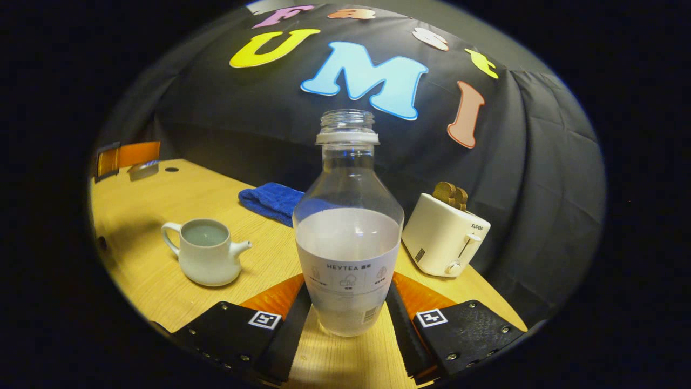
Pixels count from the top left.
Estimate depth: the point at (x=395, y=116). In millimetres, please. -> ~449 millimetres
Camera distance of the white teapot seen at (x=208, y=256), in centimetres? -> ~12.0 centimetres
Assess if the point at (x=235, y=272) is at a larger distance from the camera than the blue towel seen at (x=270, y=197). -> nope
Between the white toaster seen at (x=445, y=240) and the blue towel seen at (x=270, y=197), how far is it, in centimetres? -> ~40.2 centimetres
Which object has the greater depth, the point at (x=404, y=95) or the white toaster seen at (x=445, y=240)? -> the point at (x=404, y=95)
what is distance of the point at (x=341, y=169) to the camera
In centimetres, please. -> ~7.9 centimetres
